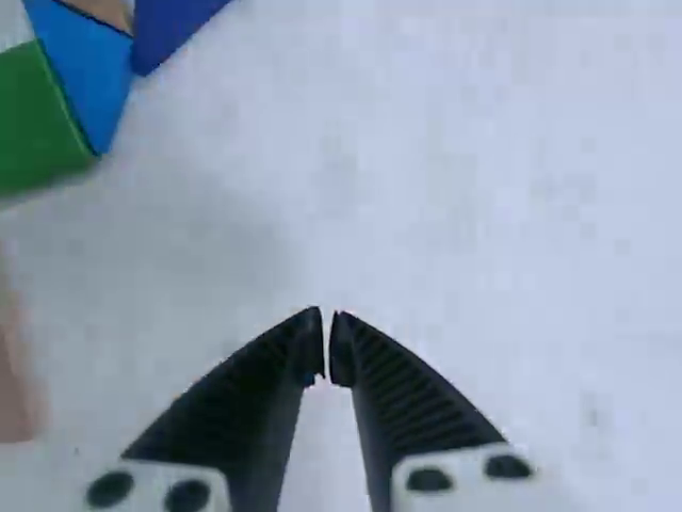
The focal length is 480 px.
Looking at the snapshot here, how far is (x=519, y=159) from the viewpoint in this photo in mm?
147

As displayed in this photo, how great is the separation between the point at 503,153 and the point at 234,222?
3.36 inches

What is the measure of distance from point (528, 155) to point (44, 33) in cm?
14.6

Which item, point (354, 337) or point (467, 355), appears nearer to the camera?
point (354, 337)

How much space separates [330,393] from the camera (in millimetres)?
169

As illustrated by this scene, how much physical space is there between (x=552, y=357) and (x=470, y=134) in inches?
3.12

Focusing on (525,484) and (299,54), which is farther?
(299,54)

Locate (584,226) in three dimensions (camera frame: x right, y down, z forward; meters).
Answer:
(0.078, -0.007, 0.152)

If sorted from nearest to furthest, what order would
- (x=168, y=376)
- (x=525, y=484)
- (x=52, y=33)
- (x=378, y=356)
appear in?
1. (x=525, y=484)
2. (x=378, y=356)
3. (x=52, y=33)
4. (x=168, y=376)

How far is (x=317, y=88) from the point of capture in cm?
14.4

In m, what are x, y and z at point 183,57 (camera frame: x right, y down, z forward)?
(-0.045, -0.057, 0.144)

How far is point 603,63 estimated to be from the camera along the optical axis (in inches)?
5.54

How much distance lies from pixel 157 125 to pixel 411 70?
7.9cm

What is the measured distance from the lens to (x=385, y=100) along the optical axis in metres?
0.144

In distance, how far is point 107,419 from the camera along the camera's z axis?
17.4 centimetres

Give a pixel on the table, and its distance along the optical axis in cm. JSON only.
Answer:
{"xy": [480, 160], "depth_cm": 14.7}

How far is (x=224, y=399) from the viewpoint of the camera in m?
0.096

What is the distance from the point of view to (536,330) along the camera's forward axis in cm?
16.0
